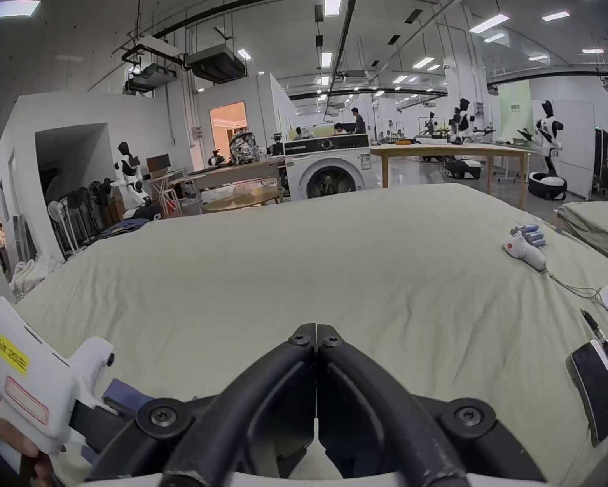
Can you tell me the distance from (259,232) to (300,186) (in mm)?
882

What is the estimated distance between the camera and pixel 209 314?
1.254 ft

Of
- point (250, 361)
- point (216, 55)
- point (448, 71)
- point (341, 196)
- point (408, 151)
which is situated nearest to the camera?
point (250, 361)

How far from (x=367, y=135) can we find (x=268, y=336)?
55.94 inches

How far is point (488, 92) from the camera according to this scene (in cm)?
376.8

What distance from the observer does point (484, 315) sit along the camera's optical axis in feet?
0.85

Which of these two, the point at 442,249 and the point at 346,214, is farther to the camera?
the point at 346,214

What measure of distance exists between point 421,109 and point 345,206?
306.54 inches

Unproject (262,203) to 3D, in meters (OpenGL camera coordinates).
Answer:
(-0.342, 0.332, -1.791)

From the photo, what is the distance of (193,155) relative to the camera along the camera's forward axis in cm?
544.4

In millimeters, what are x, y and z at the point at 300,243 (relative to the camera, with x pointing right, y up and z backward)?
(-9, 0, -597)

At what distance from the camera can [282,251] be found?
57.3cm

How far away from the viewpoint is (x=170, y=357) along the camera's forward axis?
29.1 cm

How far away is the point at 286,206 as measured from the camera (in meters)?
0.97

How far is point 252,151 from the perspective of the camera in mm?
1608

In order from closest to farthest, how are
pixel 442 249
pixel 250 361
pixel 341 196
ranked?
pixel 250 361
pixel 442 249
pixel 341 196

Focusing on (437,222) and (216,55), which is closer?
(437,222)

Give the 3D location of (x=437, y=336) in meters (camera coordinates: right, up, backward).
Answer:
(0.188, -0.137, -0.260)

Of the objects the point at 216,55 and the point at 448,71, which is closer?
the point at 216,55

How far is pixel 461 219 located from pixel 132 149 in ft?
20.26

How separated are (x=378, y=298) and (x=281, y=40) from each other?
899.5 centimetres

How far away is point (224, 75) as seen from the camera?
4.61 metres

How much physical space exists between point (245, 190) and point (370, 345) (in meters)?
2.05
